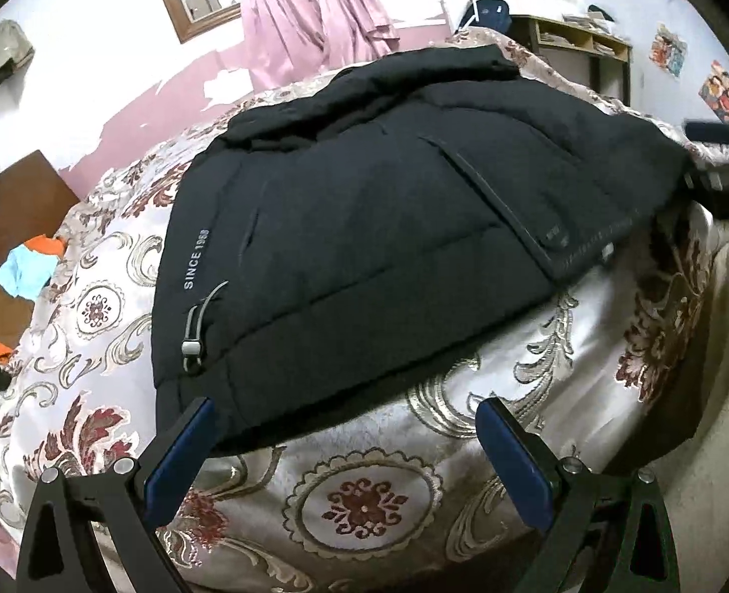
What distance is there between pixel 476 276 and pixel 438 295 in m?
0.021

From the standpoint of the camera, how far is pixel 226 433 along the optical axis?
0.126 metres

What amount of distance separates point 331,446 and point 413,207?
0.428 ft

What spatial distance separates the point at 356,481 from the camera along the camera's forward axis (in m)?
0.141

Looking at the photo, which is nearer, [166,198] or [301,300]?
[301,300]

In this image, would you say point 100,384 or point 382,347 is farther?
point 100,384

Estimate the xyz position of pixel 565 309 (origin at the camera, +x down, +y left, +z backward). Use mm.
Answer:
(6, -125, -163)

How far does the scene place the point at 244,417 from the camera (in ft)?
0.415

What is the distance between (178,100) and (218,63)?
0.245 metres

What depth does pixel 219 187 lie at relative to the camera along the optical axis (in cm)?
26.2

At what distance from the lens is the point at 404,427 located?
14.8 cm

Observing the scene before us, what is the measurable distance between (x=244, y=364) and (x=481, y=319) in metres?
0.112

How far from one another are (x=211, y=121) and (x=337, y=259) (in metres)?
1.155

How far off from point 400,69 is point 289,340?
1.144 ft

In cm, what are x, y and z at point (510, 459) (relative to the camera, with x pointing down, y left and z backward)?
(4.9, -4.6, -7.8)

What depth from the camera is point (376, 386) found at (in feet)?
0.489

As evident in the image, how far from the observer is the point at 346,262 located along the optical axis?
0.140 m

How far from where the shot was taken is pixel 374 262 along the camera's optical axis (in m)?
0.138

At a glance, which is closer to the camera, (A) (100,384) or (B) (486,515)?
(B) (486,515)

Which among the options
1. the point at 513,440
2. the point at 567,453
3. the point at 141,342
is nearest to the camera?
the point at 513,440

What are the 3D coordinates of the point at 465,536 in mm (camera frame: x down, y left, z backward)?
(128, -57, -124)

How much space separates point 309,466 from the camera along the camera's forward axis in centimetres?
14.6

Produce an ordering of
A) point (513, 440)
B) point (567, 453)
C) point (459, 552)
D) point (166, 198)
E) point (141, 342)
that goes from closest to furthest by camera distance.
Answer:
point (513, 440), point (459, 552), point (567, 453), point (141, 342), point (166, 198)
